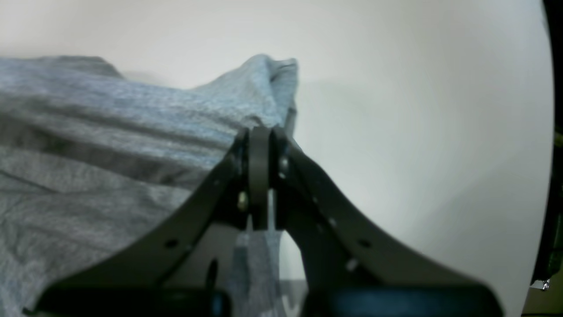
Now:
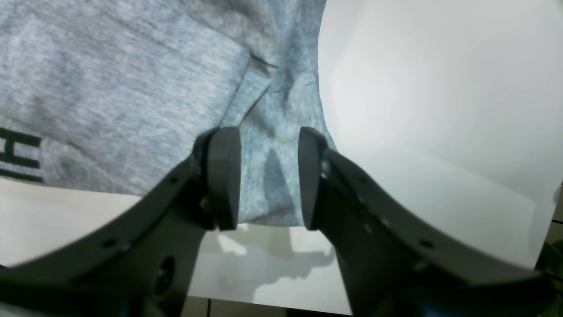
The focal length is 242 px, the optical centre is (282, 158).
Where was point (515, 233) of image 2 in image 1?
out of view
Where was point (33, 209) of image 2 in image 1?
out of view
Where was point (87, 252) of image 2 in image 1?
on the gripper
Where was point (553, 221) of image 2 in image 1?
out of view
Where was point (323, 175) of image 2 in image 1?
on the gripper
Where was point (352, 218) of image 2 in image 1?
on the gripper
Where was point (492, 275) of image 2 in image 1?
on the gripper
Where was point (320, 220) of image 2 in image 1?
on the gripper
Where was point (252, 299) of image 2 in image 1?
out of view
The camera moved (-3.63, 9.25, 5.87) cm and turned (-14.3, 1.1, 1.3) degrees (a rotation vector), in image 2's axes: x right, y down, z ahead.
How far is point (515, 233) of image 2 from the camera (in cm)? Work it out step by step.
In image 1: out of view, so can't triangulate
Depth by eye ≈ 24.9 cm
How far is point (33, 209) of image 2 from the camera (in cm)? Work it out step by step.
In image 1: out of view, so can't triangulate
Depth by eye ≈ 15.0 cm
